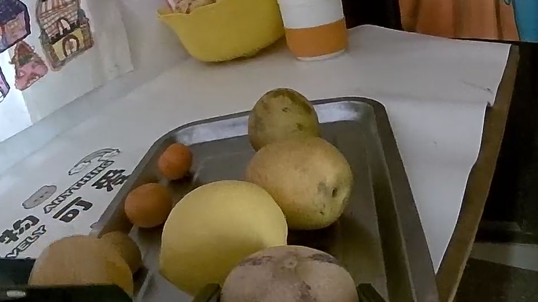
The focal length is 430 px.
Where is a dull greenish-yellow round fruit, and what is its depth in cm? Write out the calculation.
Pixel: (282, 114)
Edge pixels: (248, 123), (314, 108)
Apparent size = √((314 - 248)² + (123 - 108)²) = 68 px
Actual size ≈ 4.8 cm
Distance = focal length · actual size / apparent size = 430 · 4.8 / 68 = 30.4 cm
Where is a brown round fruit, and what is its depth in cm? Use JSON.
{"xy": [147, 207], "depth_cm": 26.8}
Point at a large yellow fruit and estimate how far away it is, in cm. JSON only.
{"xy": [222, 222], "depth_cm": 18.4}
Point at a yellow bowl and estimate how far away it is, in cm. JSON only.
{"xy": [242, 22], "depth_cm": 51.7}
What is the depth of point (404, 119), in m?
0.327
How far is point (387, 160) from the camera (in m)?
0.259
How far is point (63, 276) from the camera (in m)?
0.145
